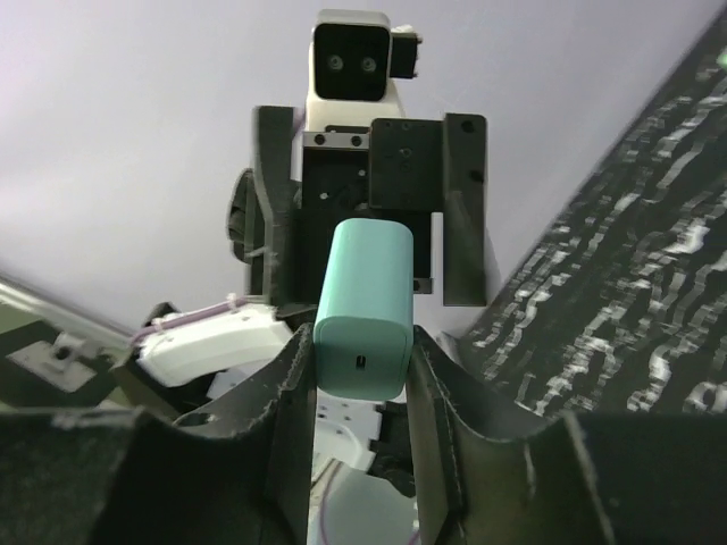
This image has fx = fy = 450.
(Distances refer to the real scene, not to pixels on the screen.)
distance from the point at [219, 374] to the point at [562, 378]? about 389 millimeters
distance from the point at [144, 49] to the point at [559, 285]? about 656 millimeters
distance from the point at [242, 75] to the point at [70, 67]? about 239 millimeters
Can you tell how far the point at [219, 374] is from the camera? about 497 millimeters
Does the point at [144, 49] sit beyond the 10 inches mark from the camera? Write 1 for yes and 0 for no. 1
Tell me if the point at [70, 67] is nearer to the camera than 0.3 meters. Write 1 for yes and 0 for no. 0
